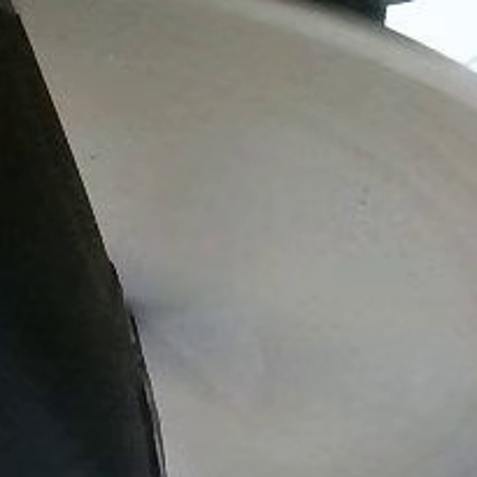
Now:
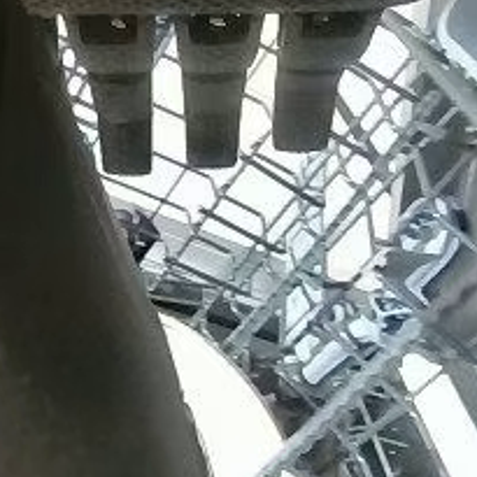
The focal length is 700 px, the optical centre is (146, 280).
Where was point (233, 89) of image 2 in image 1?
moved
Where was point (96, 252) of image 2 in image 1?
on the gripper
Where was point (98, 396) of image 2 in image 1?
on the gripper
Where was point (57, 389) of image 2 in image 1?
on the gripper
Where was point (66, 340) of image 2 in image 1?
on the gripper
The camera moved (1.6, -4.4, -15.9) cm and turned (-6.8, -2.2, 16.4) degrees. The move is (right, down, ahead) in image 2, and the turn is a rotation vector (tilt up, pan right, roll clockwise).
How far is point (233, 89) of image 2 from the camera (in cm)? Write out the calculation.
In image 1: it moved, so can't triangulate
Depth by eye ≈ 14.9 cm
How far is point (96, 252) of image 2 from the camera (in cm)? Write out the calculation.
In image 1: it moves with the camera, so can't triangulate
Depth by eye ≈ 6.7 cm
